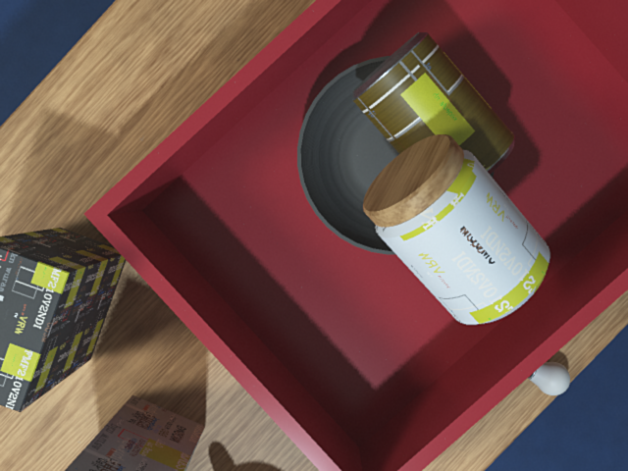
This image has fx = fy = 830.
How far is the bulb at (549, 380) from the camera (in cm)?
67.9
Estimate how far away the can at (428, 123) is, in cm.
59.5
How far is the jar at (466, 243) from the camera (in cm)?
57.5
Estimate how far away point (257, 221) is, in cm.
70.6
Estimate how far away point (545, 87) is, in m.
0.698
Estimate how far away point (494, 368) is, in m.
0.625
